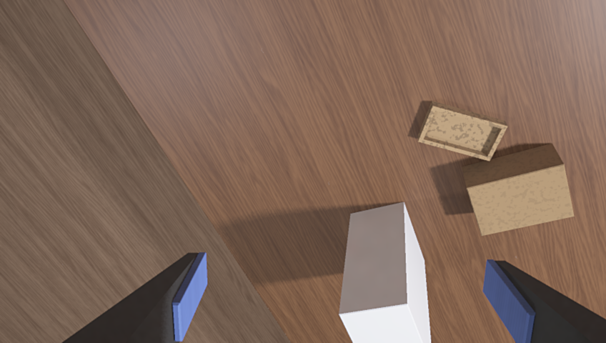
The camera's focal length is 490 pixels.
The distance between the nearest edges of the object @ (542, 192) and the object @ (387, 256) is 7.0 centimetres.
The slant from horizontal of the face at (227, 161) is 0°.
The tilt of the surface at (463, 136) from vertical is 90°.
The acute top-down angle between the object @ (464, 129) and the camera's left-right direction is 13°.
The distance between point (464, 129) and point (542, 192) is 9.4 centimetres.
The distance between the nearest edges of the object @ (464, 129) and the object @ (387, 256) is 8.2 centimetres.
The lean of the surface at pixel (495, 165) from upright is 0°.
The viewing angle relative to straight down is 34°.
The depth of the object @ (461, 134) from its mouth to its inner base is 0.8 centimetres.
